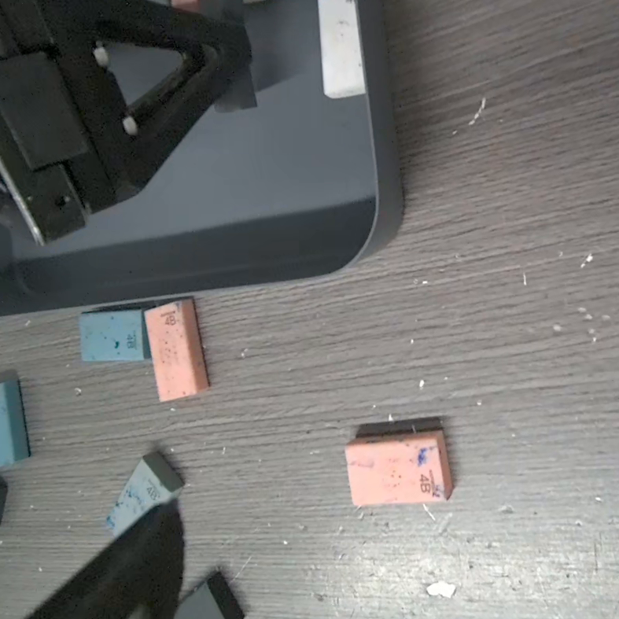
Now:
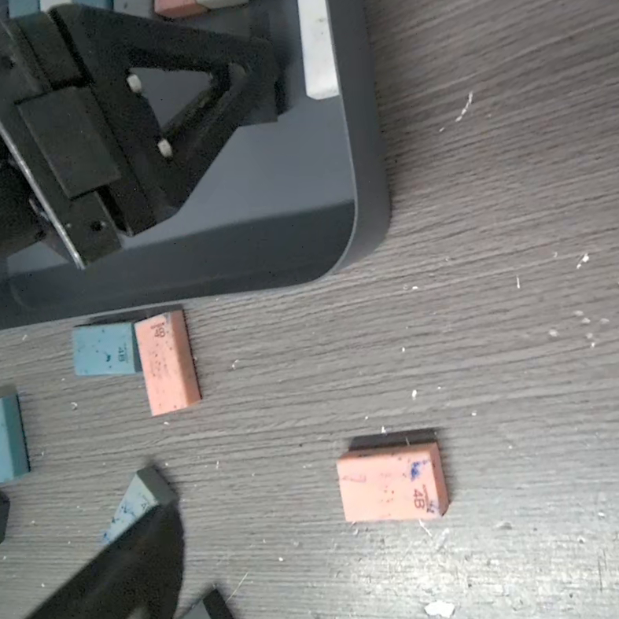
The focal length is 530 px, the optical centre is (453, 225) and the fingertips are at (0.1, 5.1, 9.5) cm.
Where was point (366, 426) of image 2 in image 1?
[374, 414]
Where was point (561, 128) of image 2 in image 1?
[568, 135]
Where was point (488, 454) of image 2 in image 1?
[492, 441]
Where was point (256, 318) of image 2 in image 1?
[267, 308]
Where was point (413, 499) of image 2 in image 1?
[419, 483]
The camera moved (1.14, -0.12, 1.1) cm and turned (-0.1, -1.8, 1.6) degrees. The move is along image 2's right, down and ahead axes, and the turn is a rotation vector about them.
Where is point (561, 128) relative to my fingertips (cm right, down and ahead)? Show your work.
In image 1: (568, 135)
Lens distortion: small
Corrected for the turn = (568, 135) rotated by (0.1, 1.8, -1.6) degrees = (583, 130)
Shift in x = 583 - 561 = 22 px
Pixels from centre = 583 - 453 = 130 px
Depth = (focal length · move right - pixels from centre · move ahead) / shift = (530 · 1.14 - 130 · 1.1) / 22 = (604.2 - 143) / 22 = 461.2 / 22 = 21.0 cm
Right of the camera ≈ 4.3 cm
Down from the camera ≈ -3.6 cm
From the fingertips = (right, down, depth) - fingertips = (4.3, -3.6, 21.0) - (0.1, 5.1, 9.5) = (4.2, -8.7, 11.5) cm
Would the fingertips close on that exact spot? no
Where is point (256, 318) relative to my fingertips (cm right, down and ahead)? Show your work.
In image 1: (267, 308)
Lens distortion: small
Corrected for the turn = (267, 308) rotated by (0.1, 1.8, -1.6) degrees = (288, 311)
Shift in x = 288 - 256 = 32 px
Pixels from centre = 288 - 453 = -165 px
Depth = (focal length · move right - pixels from centre · move ahead) / shift = (530 · 1.14 - (-165) · 1.1) / 32 = (604.2 - (-181.5)) / 32 = 785.7 / 32 = 24.6 cm
Right of the camera ≈ -9.1 cm
Down from the camera ≈ 4.0 cm
From the fingertips = (right, down, depth) - fingertips = (-9.1, 4.0, 24.6) - (0.1, 5.1, 9.5) = (-9.2, -1.1, 15.1) cm
Would the fingertips close on that exact spot? no
